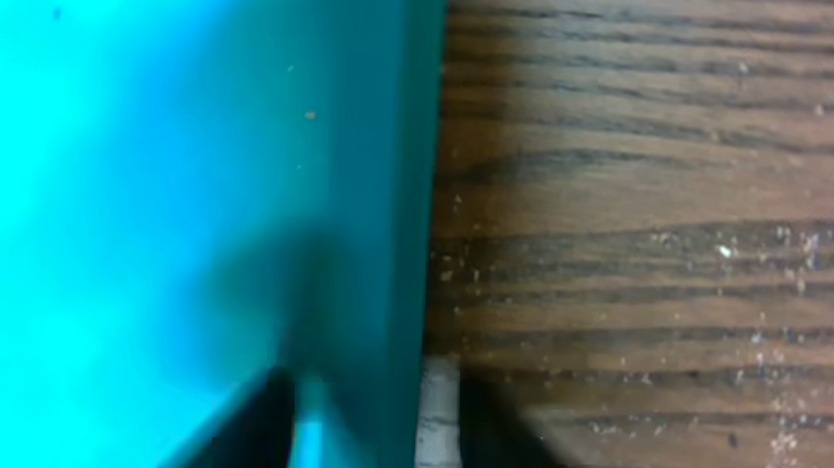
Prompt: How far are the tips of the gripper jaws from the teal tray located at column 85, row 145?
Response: roughly 63 millimetres

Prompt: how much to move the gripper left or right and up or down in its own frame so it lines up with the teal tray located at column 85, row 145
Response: left: 46 millimetres; up: 41 millimetres

